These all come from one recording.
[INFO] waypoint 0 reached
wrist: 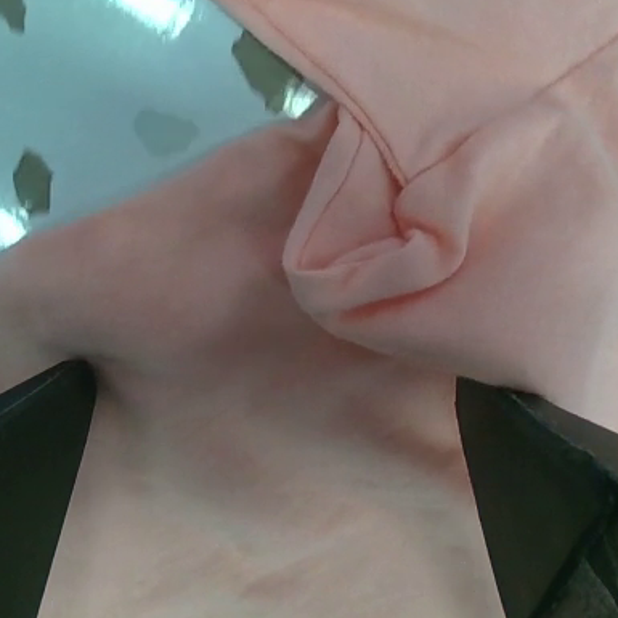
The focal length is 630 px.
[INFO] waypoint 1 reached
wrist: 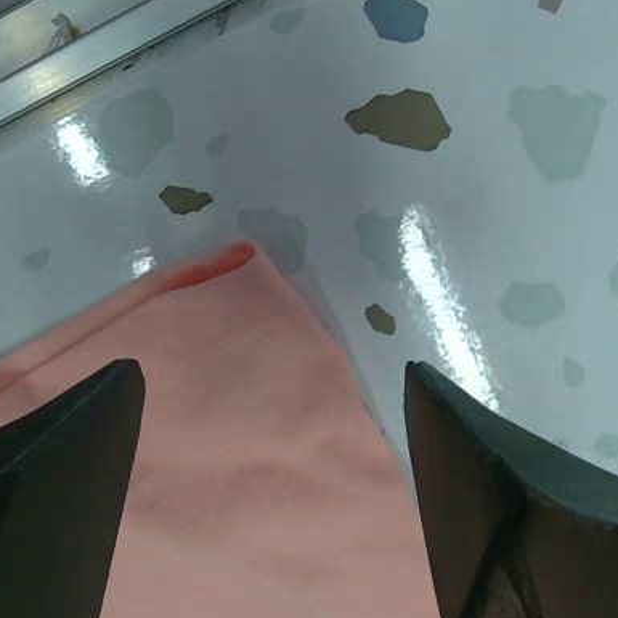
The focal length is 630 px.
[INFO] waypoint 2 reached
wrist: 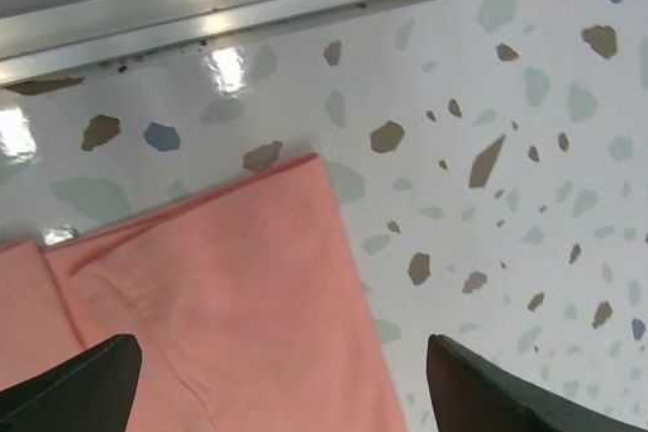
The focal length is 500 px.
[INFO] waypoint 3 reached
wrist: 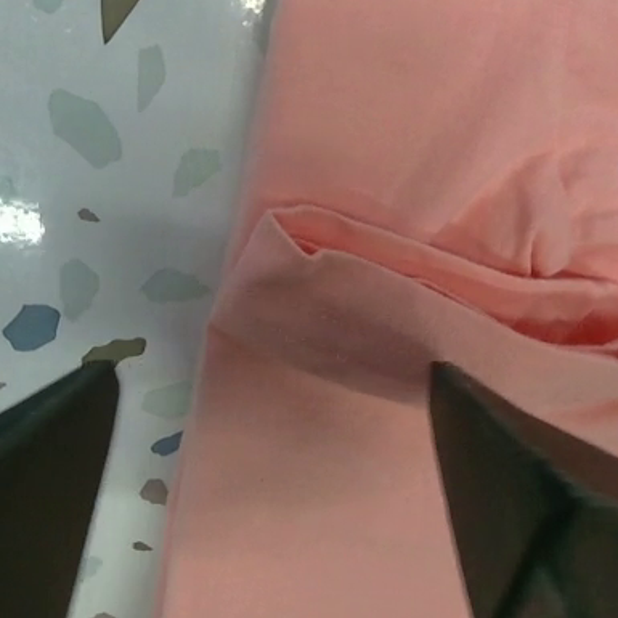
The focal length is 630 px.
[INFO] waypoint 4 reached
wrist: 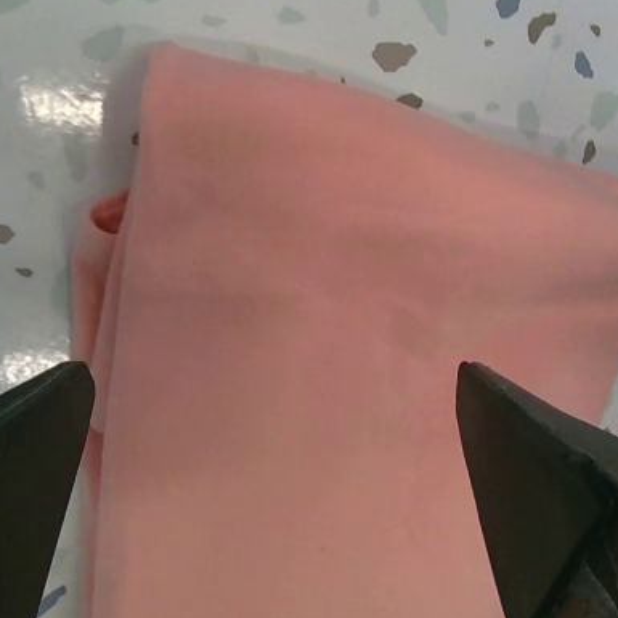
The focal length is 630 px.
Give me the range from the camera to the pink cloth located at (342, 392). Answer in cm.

roughly 24.6cm

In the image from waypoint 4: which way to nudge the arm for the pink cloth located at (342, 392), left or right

right

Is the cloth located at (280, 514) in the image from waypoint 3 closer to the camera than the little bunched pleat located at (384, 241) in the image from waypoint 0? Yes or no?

no

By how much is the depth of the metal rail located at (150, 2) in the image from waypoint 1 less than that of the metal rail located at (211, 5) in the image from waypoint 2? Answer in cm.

5.5cm

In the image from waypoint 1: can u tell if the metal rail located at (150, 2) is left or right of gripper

left

